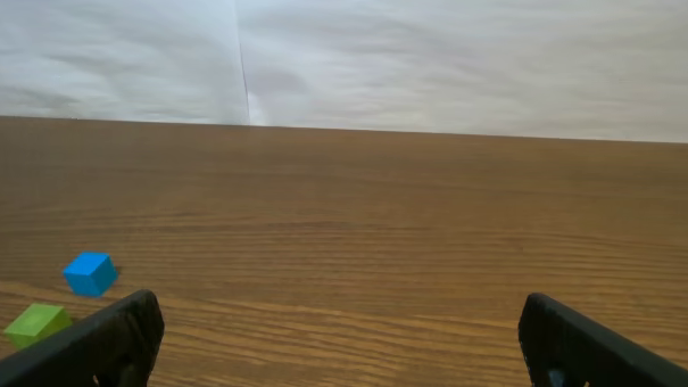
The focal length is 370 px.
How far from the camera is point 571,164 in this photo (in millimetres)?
538

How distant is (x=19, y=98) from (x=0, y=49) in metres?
0.086

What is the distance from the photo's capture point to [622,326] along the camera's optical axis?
30.1 centimetres

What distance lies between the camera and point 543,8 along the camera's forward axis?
51.4 cm

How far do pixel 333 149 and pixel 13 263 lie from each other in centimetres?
40.2

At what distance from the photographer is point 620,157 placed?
55.6 cm

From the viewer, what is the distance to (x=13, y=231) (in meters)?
0.401

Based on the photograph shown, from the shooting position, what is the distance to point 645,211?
0.439m

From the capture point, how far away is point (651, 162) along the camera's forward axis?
0.545 meters

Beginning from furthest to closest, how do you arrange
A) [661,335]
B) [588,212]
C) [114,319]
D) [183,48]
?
[183,48]
[588,212]
[661,335]
[114,319]

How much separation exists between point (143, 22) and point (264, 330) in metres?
0.538

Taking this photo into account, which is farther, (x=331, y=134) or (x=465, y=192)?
(x=331, y=134)

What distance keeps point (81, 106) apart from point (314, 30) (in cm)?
46.1

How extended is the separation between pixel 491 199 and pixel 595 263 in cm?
13.0

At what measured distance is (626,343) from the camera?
0.234ft

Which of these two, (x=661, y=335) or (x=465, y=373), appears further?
(x=661, y=335)

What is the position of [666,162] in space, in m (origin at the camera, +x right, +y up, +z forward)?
(0.471, 0.046, 0.546)

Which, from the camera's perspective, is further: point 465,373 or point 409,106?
point 409,106

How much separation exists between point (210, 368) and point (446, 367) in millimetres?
171

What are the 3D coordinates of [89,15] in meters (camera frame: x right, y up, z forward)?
(-0.405, 0.283, 0.585)

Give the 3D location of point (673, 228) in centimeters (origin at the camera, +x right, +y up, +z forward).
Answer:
(36.4, -3.8, 41.2)

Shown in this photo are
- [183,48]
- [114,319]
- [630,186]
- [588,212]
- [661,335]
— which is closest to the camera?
[114,319]

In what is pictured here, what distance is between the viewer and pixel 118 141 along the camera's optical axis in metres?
0.598
